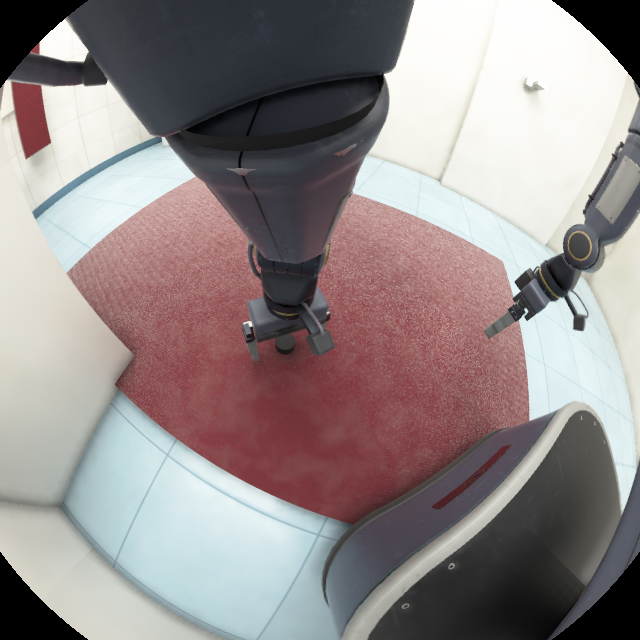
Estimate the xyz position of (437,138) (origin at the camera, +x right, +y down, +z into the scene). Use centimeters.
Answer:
(81.8, -126.4, 117.6)

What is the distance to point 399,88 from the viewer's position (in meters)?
0.994

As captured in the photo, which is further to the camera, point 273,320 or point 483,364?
point 483,364

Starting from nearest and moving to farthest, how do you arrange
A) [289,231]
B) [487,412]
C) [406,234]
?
[289,231]
[487,412]
[406,234]

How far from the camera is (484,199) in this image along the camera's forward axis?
1.268 m

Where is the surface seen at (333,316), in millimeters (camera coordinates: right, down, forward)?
(30, -8, 520)

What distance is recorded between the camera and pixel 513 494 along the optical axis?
0.418 ft

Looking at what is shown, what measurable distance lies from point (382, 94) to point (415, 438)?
46.9 centimetres

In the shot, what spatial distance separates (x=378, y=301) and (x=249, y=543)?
0.576 metres

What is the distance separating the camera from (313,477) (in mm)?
327

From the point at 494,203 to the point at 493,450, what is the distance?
1754 mm

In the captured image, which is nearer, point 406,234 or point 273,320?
point 273,320

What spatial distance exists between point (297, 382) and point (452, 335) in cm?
39.8

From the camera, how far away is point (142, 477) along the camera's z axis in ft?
0.925

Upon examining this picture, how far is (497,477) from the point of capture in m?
0.165

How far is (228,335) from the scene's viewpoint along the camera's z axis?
458 mm

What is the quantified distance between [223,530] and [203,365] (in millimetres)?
310

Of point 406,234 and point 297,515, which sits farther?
point 406,234

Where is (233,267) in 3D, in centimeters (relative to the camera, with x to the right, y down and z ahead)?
(-22.0, -13.4, 57.0)

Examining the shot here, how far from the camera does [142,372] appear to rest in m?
0.378

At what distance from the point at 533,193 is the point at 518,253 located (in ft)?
2.073

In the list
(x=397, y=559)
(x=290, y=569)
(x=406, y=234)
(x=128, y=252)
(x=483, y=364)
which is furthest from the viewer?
(x=406, y=234)

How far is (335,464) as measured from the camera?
34.4 cm
